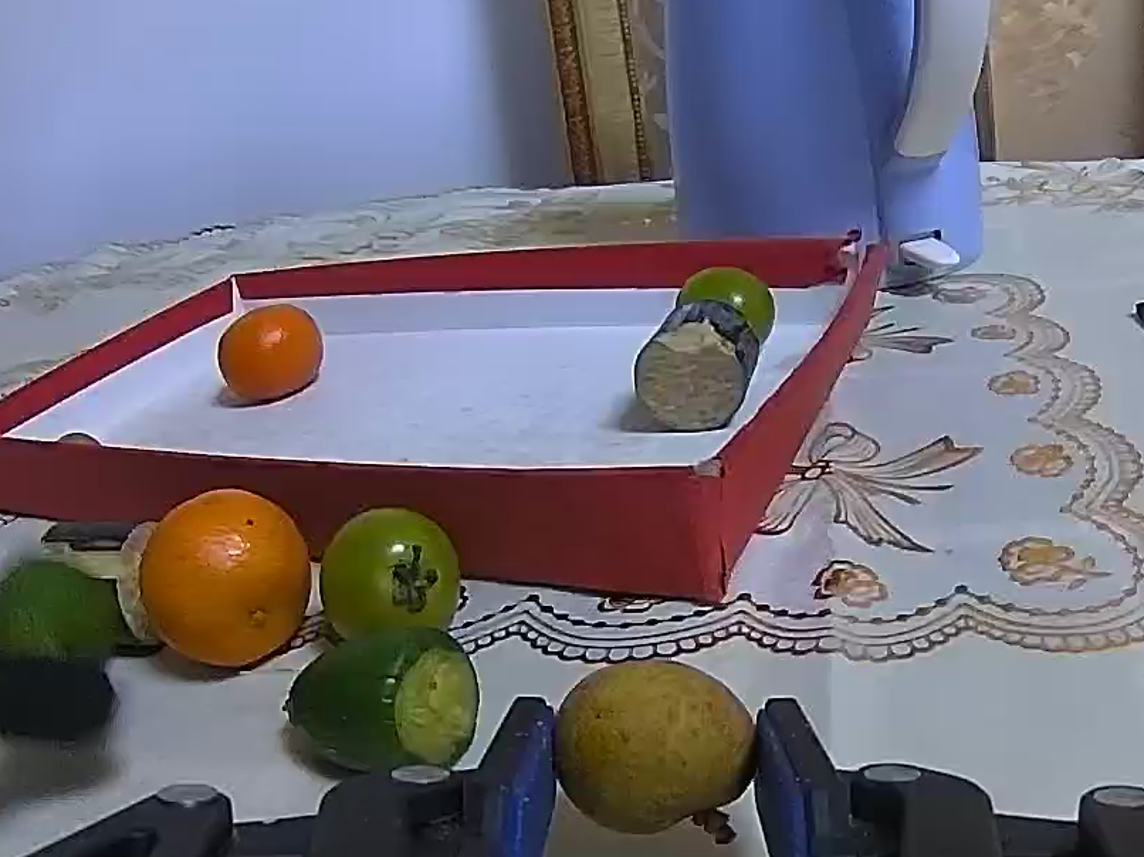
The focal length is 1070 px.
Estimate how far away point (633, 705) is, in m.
0.131
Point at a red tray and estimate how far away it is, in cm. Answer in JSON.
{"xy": [525, 512], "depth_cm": 25.2}
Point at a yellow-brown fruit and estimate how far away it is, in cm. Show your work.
Location: (656, 747)
Edges: (647, 835), (662, 661)
Size in pixels = sqrt((662 - 647)**2 + (835 - 661)**2) = 175 px
Actual size ~ 2.3 cm
Distance = focal length * actual size / size in pixels = 1070 * 2.3 / 175 = 14.1 cm
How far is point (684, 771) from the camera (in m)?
0.128
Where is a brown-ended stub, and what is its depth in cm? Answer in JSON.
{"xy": [696, 378], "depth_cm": 32.5}
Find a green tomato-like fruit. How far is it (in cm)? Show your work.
Location: (391, 572)
Edges: (320, 579), (459, 562)
Size in pixels = sqrt((459 - 320)**2 + (579 - 562)**2) = 140 px
Actual size ~ 3.3 cm
Distance = focal length * actual size / size in pixels = 1070 * 3.3 / 140 = 25.2 cm
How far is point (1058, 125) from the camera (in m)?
1.025
